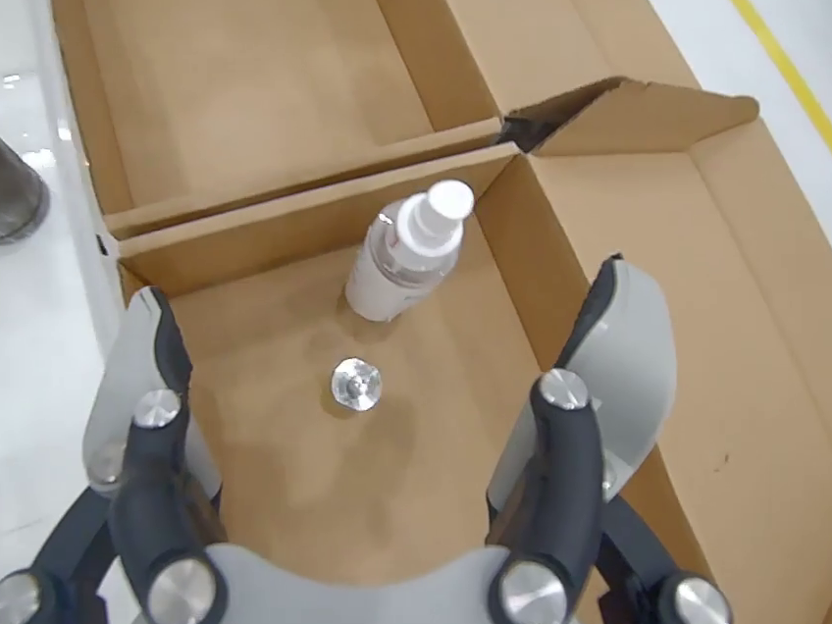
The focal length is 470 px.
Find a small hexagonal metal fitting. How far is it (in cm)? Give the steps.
Location: (356, 384)
Endpoints: (351, 411), (361, 359)
Span in pixels = √((361 - 351)² + (411 - 359)²) = 53 px
True span ≈ 3.0 cm
Distance = focal length · true span / span in pixels = 470 · 3.0 / 53 = 26.6 cm
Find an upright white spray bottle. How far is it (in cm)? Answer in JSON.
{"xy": [402, 254], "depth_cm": 18.7}
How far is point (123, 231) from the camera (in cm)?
21.1
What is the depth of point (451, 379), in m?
0.285
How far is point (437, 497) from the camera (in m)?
0.266
